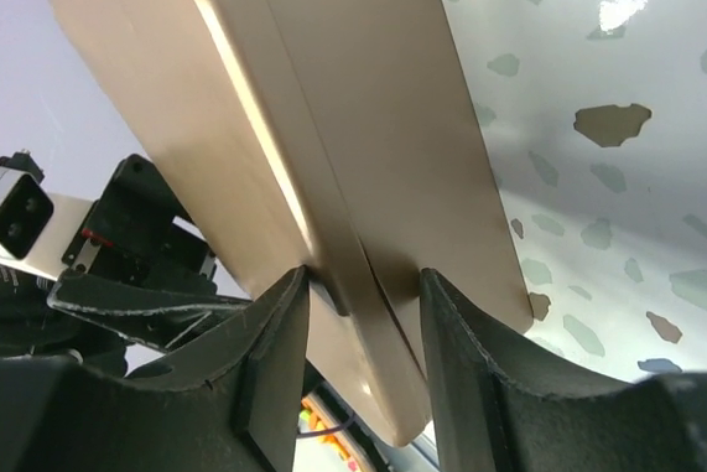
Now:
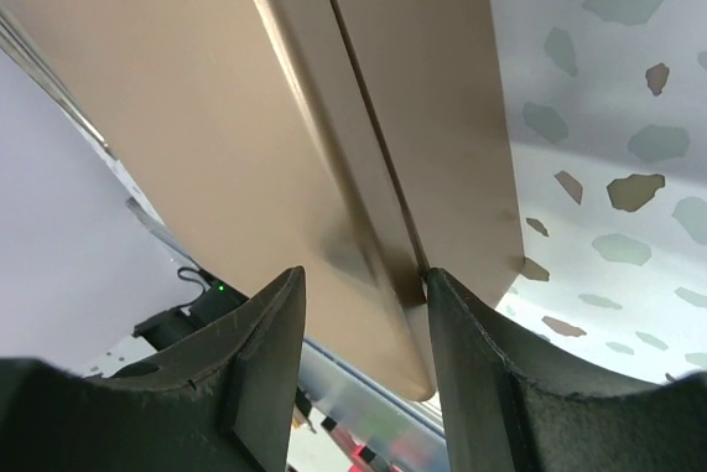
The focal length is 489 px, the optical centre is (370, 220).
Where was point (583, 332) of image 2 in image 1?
hidden
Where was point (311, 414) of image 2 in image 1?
out of view
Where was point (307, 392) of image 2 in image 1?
[389, 463]
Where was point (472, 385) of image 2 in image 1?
on the gripper
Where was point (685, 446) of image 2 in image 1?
on the gripper
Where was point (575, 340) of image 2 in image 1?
hidden
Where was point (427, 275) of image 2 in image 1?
moved
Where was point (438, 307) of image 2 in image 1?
on the gripper
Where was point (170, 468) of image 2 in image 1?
on the gripper
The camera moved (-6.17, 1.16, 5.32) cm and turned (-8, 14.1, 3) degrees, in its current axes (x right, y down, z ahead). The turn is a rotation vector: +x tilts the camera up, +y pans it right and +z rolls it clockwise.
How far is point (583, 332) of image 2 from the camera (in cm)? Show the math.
Same point in image 1: hidden, so can't triangulate
Depth ≈ 21.2 cm
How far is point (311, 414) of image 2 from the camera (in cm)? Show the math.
Same point in image 1: out of view, so can't triangulate
Depth ≈ 105.1 cm
